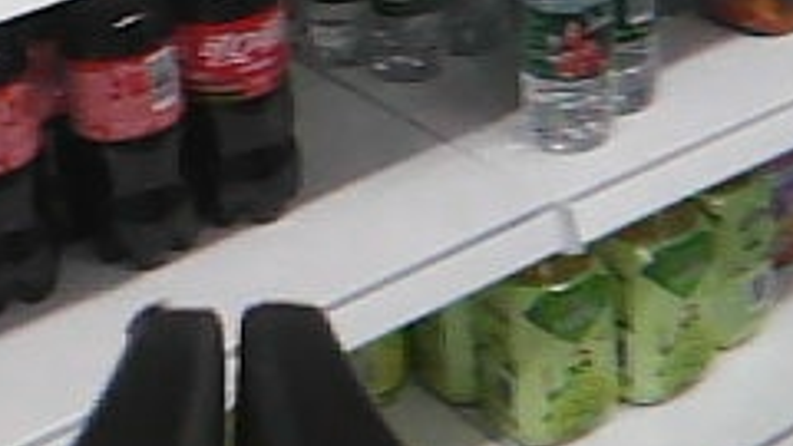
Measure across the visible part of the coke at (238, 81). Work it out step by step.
True size ≈ 6.7 cm
Edges: (185, 86), (287, 77)
Size in the image = √((287 - 185)² + (86 - 77)²) = 102 px
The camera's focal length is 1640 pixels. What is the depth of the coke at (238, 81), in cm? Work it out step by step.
Distance = focal length · true size / size in the image = 1640 · 6.7 / 102 = 107.7 cm
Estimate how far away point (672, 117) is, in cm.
119.3
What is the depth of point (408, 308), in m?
1.07
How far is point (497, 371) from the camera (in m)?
1.25
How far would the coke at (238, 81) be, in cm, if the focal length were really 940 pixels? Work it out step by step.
Distance = focal length · true size / size in the image = 940 · 6.7 / 102 = 61.7 cm
